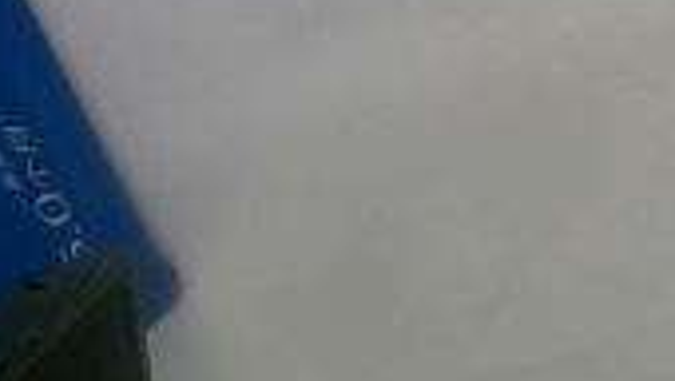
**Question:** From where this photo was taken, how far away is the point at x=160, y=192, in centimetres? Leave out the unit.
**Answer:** 20.8

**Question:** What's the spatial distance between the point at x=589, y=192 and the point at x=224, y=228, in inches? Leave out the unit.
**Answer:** 3.3

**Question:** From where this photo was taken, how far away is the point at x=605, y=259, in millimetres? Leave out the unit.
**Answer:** 189

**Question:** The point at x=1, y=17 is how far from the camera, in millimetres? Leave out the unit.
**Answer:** 190

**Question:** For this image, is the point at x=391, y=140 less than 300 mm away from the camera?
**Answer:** Yes.

